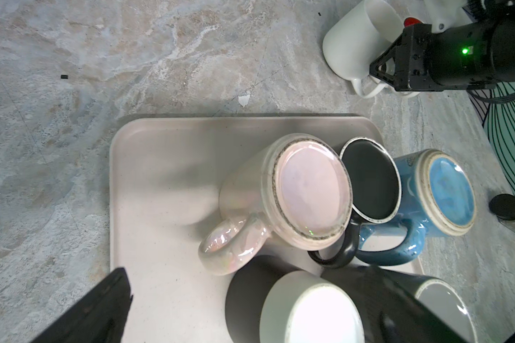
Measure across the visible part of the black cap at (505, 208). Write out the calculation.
Real span ≈ 4.5 cm
Edges: (501, 218), (512, 195)
Apparent span = √((512 − 501)² + (218 − 195)²) = 25 px
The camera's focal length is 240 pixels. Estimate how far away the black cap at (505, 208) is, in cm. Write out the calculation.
Depth = focal length × real span / apparent span = 240 × 4.5 / 25 = 43.2 cm
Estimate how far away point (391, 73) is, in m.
0.340
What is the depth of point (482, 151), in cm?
50.7
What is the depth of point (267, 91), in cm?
35.3
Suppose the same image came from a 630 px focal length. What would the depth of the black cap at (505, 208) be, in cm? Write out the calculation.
Depth = focal length × real span / apparent span = 630 × 4.5 / 25 = 113.4 cm
